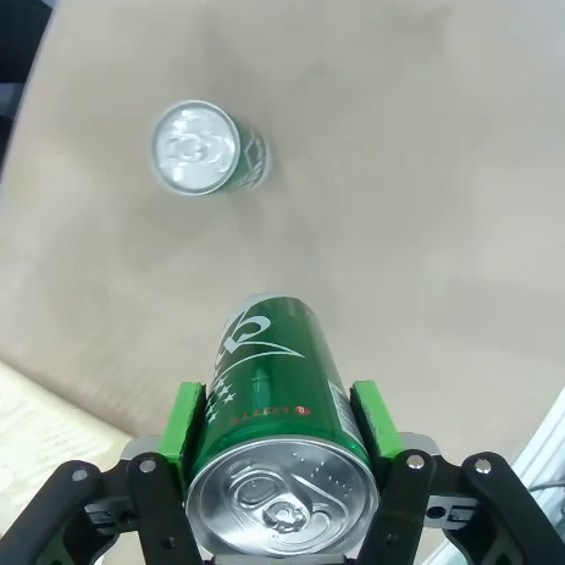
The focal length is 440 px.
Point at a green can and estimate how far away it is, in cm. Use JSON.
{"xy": [283, 486], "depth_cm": 9.8}
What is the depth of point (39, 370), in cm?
45.1
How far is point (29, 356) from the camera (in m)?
0.450
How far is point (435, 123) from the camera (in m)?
0.316
